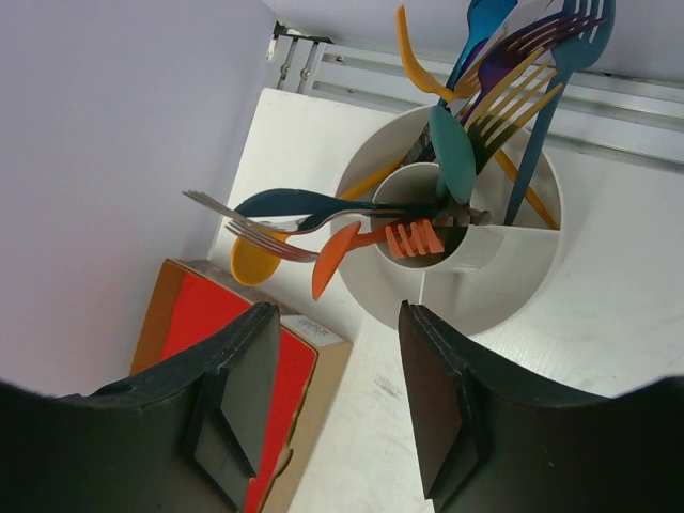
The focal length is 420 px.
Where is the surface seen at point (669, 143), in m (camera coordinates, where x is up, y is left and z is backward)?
(0.075, -0.224, -0.282)

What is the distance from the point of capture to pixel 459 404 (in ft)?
0.261

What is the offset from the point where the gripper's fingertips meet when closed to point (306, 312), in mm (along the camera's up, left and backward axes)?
(-38, 30, -267)

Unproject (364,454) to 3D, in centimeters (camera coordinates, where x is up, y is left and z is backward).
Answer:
(-18.0, -2.3, -37.6)

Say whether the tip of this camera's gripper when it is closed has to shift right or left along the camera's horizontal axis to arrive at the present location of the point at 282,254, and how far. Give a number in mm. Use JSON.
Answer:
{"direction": "left", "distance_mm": 27}

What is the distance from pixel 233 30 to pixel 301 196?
309mm

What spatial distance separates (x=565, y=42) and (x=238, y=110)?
37.6 centimetres

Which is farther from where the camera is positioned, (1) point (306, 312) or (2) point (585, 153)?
(1) point (306, 312)

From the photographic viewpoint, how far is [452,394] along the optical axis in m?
0.084

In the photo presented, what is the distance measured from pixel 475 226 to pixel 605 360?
16.0 centimetres

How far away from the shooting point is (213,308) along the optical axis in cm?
44.0

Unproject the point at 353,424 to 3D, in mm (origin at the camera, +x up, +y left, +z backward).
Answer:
(-155, -12, -384)

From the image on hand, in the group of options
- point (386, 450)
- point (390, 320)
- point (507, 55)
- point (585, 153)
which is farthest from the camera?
point (386, 450)

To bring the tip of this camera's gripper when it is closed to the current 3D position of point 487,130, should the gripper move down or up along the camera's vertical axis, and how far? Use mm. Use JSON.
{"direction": "up", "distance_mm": 70}

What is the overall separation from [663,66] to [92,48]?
1.390 ft

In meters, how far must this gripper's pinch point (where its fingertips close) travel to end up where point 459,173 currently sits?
0.071

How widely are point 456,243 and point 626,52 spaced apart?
0.677ft

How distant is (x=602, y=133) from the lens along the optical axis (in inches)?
11.96

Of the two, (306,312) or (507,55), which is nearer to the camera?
(507,55)

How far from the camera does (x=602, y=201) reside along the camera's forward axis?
29.5 centimetres

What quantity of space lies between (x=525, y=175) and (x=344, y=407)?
10.36 inches

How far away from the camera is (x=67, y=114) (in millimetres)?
331

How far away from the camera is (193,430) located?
2.68 inches

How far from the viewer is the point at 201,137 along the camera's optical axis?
0.445m

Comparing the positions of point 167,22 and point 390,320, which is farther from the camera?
point 167,22

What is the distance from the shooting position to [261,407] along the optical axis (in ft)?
0.400

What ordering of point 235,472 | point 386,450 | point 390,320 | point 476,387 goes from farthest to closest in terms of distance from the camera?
point 386,450
point 390,320
point 235,472
point 476,387
